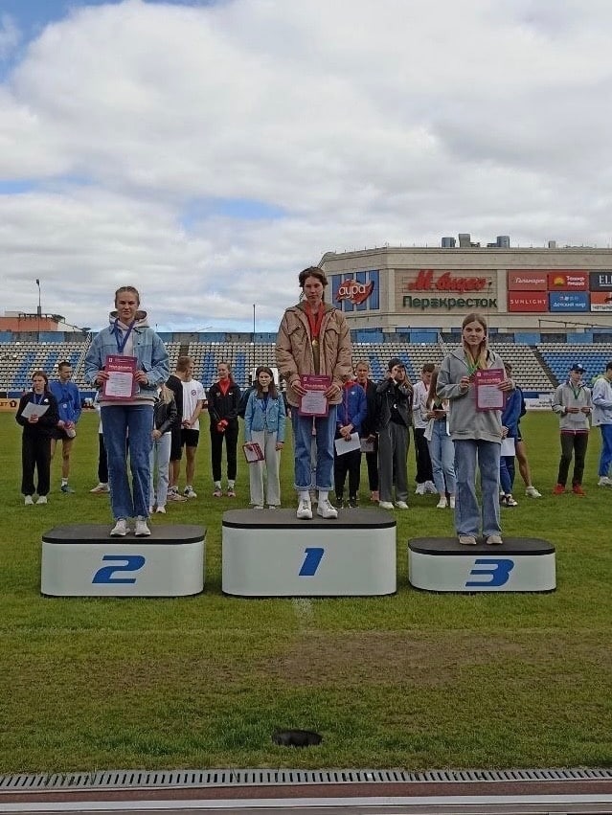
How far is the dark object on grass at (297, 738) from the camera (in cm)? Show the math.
Endpoints: (272, 737), (322, 740)
Actual size ≈ 23.2 cm
Apparent size = √((322 - 272)² + (740 - 737)²) = 50 px
Focal length ≈ 790 px
Distance = focal length · actual size / apparent size = 790 · 23.2 / 50 = 366.6 cm
